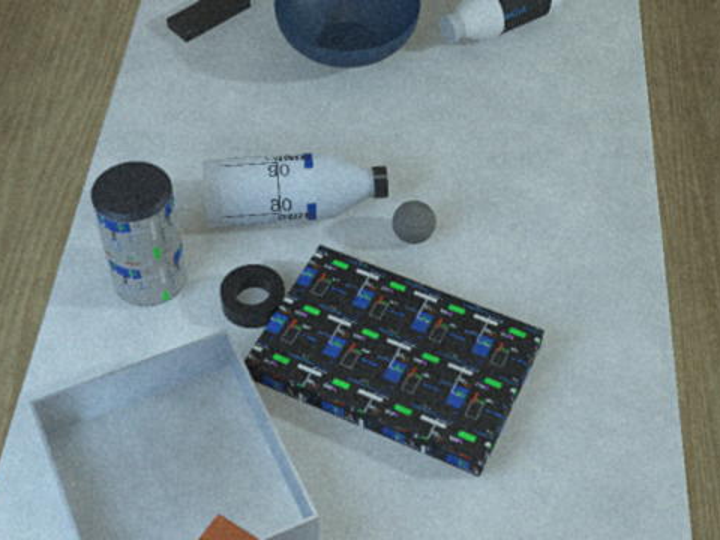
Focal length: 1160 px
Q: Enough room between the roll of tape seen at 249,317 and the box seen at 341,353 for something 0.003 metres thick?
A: Yes
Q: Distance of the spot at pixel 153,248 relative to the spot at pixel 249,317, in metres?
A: 0.102 metres
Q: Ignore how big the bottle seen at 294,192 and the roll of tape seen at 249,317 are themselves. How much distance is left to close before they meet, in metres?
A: 0.046 metres
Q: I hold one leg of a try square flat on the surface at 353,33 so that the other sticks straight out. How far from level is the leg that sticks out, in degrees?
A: 90 deg
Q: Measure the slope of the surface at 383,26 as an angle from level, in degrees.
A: 32 deg
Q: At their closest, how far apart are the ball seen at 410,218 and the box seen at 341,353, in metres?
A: 0.045 metres
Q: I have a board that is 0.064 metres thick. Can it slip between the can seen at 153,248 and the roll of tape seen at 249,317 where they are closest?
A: No
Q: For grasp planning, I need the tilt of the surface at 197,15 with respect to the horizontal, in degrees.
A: 1 deg
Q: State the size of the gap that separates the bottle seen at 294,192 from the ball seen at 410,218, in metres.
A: 0.015 metres
